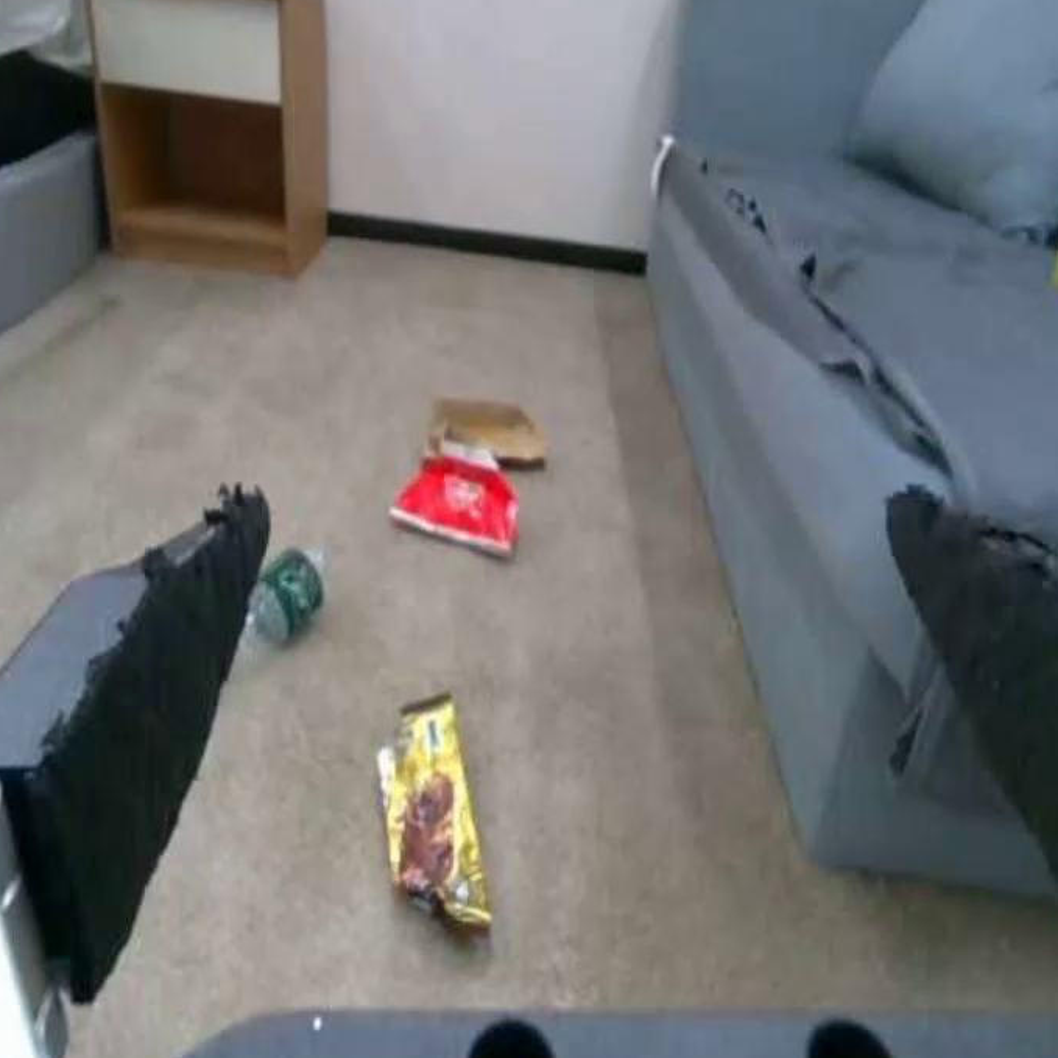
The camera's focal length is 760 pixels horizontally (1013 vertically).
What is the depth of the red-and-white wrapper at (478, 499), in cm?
102.5
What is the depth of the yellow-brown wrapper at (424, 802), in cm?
63.9
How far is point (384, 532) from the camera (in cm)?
98.8
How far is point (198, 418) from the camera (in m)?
1.161
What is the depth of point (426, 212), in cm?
193.9
